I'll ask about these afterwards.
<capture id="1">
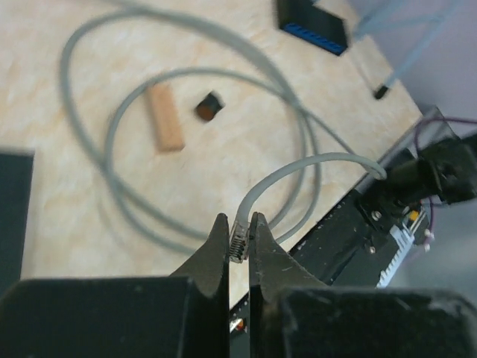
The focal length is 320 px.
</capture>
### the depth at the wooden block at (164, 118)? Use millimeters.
346 mm.

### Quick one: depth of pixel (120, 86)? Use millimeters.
348 mm.

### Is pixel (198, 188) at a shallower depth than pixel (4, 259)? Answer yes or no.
No.

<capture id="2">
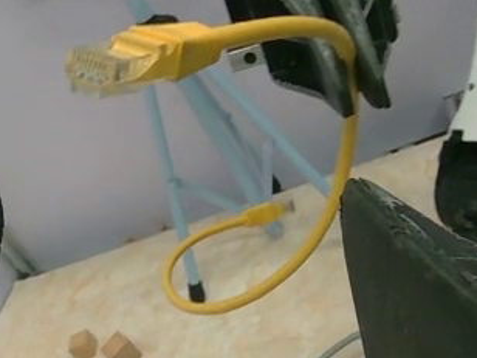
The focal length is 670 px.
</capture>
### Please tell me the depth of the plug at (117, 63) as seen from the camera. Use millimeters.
124 mm.

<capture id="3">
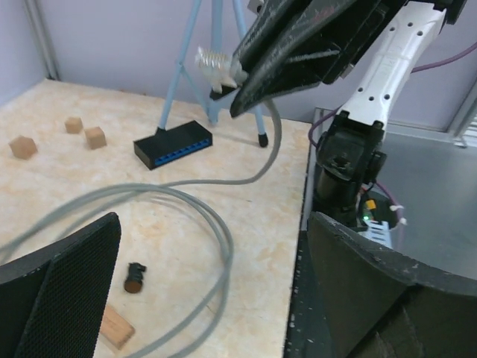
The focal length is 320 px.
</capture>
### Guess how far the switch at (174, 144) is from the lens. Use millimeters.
606 mm.

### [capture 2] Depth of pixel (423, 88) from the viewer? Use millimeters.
870 mm.

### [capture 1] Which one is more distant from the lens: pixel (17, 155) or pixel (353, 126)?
Pixel (353, 126).

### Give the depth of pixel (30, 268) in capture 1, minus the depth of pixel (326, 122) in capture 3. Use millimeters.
-486 mm.

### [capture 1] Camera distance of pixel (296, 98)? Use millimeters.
482 mm.

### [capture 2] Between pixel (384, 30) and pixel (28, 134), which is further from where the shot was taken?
Pixel (28, 134).

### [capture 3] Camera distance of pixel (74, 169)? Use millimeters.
564 mm.

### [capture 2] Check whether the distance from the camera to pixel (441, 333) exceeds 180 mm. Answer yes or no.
No.

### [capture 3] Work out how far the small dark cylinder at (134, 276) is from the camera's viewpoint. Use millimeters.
397 mm.

